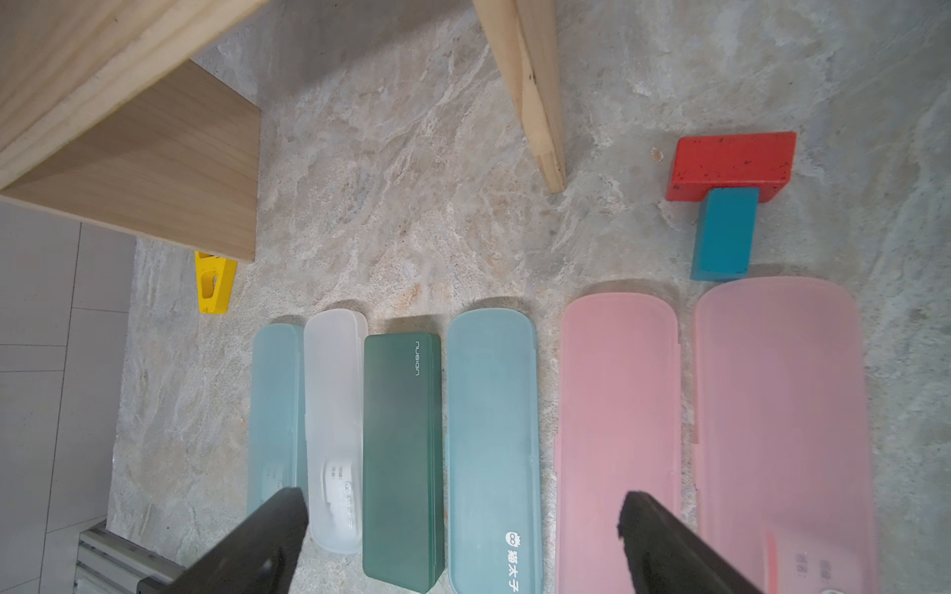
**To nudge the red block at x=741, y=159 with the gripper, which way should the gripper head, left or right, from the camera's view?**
Right.

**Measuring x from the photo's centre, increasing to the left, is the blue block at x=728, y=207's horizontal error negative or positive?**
Negative.

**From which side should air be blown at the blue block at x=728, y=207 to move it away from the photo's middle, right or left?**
Left.

